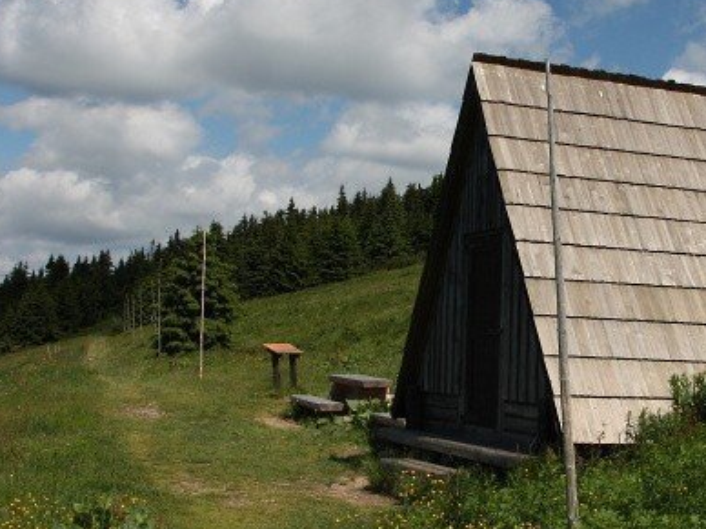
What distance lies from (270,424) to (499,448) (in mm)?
10944

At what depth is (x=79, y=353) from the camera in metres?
82.7

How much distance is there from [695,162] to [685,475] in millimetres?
6641

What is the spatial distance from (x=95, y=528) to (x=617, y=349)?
6249 mm

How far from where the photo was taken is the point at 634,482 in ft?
31.2

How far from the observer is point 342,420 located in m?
22.5

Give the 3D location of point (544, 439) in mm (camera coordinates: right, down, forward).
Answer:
(2565, 2332, 12430)

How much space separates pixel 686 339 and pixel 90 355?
67.4 metres

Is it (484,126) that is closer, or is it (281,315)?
(484,126)

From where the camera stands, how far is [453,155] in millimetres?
15943

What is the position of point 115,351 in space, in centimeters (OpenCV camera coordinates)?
(-1655, 641, 7235)

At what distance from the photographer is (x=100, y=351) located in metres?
77.4

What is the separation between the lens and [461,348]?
15.4 metres

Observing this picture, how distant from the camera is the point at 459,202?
628 inches

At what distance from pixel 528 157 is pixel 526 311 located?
2189mm

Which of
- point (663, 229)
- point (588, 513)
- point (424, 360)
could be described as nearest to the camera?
point (588, 513)

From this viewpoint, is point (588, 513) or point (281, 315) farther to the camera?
point (281, 315)

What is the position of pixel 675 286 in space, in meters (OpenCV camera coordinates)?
(4.39, 0.29, 12.51)

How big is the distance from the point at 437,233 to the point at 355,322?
1119 inches

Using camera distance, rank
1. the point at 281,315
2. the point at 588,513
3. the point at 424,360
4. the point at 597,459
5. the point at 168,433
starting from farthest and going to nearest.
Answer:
the point at 281,315 > the point at 168,433 > the point at 424,360 > the point at 597,459 > the point at 588,513

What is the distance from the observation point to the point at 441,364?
16.0 meters

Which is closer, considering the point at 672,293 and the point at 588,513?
the point at 588,513

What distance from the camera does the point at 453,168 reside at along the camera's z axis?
629 inches
